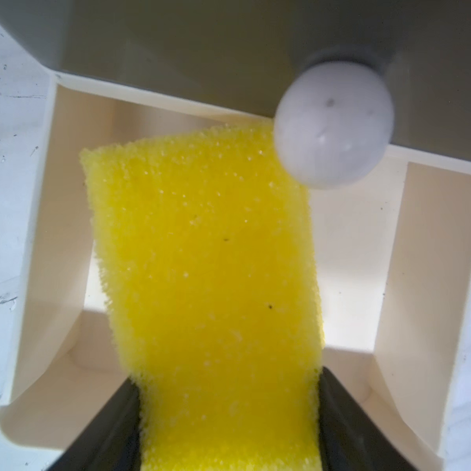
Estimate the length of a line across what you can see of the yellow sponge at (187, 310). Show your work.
Physical size ≈ 6.5 cm
Edges: (111, 322), (319, 291)
Apparent size = √((319 - 111)² + (322 - 291)²) = 210 px
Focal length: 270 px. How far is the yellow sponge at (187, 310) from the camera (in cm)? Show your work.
Distance = focal length · physical size / apparent size = 270 · 6.5 / 210 = 8.4 cm
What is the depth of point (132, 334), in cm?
8.0
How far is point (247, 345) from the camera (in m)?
0.081
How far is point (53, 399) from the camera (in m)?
0.127
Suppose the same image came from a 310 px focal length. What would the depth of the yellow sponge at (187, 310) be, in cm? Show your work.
Distance = focal length · physical size / apparent size = 310 · 6.5 / 210 = 9.6 cm
